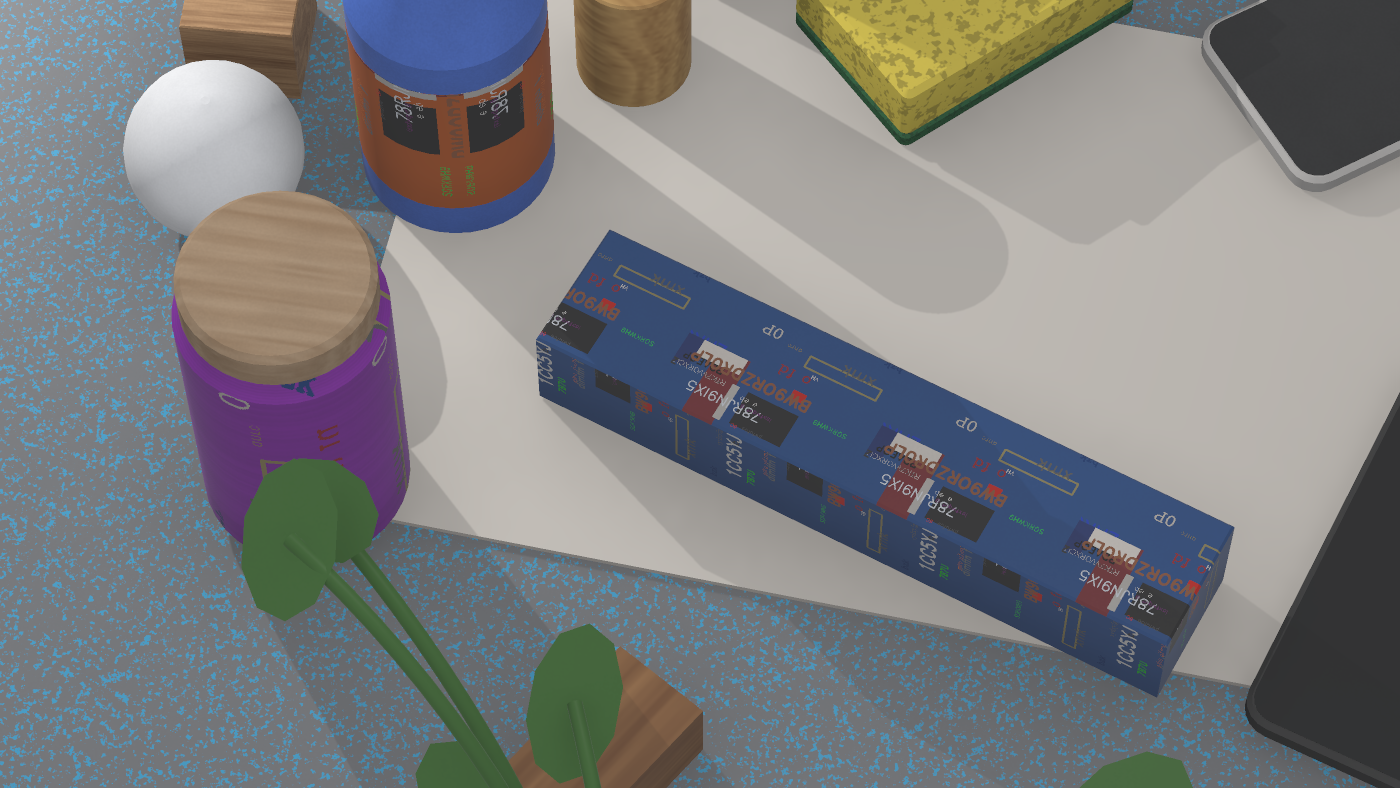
is the camera less than 0.56 metres away from point (x=1011, y=578)
Write 1 for yes and 0 for no.
0

What depth does the camera see the jar @ (x=288, y=350) at?
1.24 metres

Depth reading at the ball @ (x=210, y=141)?
1.36 metres

